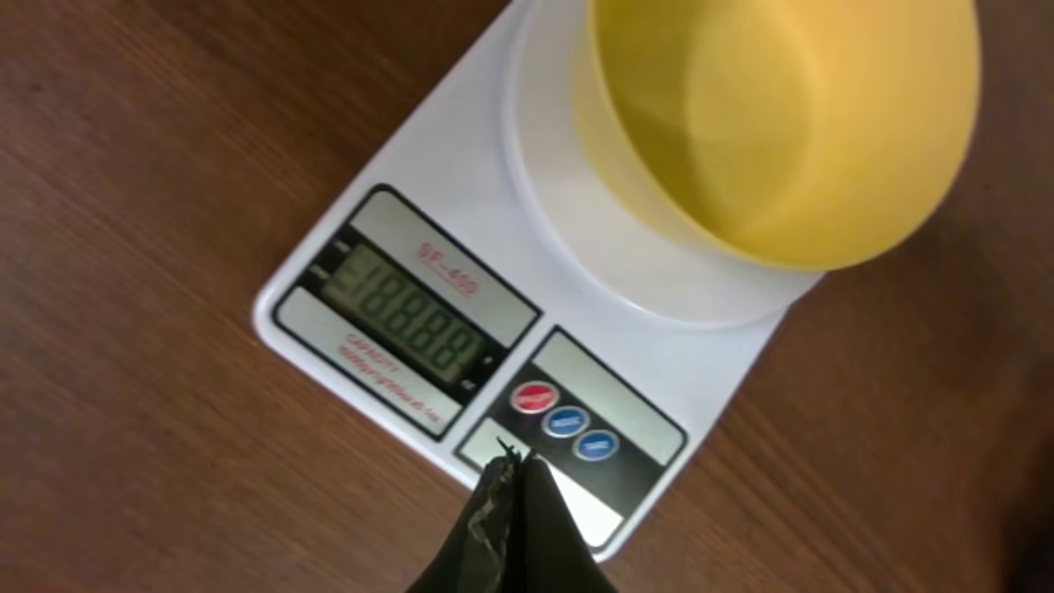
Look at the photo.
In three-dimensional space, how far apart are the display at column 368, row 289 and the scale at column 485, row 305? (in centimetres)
Best guess: 3.8cm.
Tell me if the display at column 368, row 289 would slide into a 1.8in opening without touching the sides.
yes
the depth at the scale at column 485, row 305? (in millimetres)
177mm, roughly.
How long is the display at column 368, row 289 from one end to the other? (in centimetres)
Roughly 5.1cm at its longest.
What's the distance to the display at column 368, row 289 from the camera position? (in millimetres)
Approximately 169mm.
